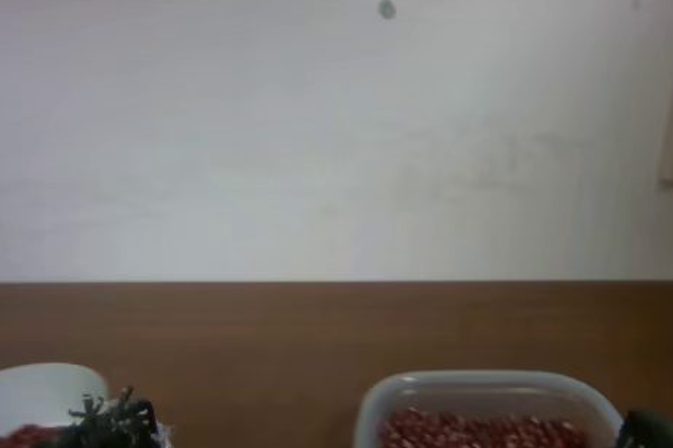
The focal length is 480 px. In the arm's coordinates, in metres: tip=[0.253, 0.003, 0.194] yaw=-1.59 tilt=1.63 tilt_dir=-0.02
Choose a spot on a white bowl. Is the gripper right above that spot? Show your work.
White bowl: at (24, 394)
Going straight down, the gripper lands: below the picture
Offset right in the picture ≈ -0.258 m
Offset up in the picture ≈ 0.188 m
Picture right, in the arm's axes = (cos(yaw), sin(yaw)) = (cos(-1.59), sin(-1.59)) = (-0.019, -1.000)
Picture up, in the arm's axes = (-sin(yaw), cos(yaw)) = (1.000, -0.019)
Move = offset right × picture right + offset up × picture up = -0.258 × (-0.019, -1.000) + 0.188 × (1.000, -0.019) = (0.193, 0.254) m
New position = tip + move = (0.253, 0.003) + (0.193, 0.254) = (0.446, 0.257) m
Distance to move = √(0.193² + 0.254²) = 0.319 m
Lined up (within 0.02 m)? 0.319 ≥ 0.02, so no
